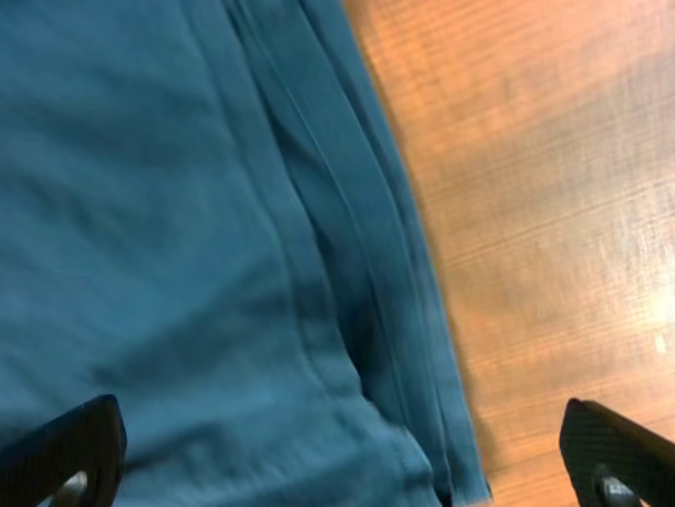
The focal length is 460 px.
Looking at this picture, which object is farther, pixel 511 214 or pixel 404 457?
pixel 404 457

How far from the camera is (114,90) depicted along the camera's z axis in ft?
0.461

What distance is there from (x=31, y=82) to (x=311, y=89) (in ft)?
0.282

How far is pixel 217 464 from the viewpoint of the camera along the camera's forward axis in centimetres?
19.1

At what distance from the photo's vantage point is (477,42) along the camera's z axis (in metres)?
0.129

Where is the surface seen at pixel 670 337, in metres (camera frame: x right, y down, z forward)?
(0.119, 0.030, 0.158)

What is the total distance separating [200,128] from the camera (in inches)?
5.63

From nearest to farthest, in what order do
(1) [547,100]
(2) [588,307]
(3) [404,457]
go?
1. (1) [547,100]
2. (2) [588,307]
3. (3) [404,457]

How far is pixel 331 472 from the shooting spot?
0.620ft

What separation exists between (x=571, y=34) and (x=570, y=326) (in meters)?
0.095

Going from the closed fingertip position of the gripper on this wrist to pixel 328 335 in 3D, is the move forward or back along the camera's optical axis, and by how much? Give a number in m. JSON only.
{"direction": "forward", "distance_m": 0.071}

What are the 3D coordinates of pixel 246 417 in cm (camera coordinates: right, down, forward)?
(-3.6, 6.5, 18.2)

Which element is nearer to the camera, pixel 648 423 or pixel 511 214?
pixel 511 214

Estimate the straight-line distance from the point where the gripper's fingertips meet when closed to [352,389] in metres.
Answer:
0.080

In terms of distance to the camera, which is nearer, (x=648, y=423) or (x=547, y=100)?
(x=547, y=100)

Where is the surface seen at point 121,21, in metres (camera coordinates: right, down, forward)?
(-0.063, -0.067, 0.133)

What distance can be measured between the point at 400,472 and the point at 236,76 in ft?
0.526

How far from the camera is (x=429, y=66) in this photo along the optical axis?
0.132 meters

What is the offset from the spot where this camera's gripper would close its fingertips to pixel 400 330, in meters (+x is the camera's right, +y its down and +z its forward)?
(0.019, -0.007, 0.068)

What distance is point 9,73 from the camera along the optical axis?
0.141 meters

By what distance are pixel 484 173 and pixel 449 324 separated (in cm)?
5.4

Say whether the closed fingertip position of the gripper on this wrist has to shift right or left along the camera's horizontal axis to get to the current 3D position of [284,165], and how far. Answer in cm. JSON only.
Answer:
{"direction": "left", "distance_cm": 2.0}

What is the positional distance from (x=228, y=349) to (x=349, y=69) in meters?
0.107

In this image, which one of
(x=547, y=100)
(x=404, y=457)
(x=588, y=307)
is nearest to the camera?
(x=547, y=100)

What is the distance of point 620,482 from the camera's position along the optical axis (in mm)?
76

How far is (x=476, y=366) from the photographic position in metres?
0.167

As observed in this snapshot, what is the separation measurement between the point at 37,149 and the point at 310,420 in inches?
5.29
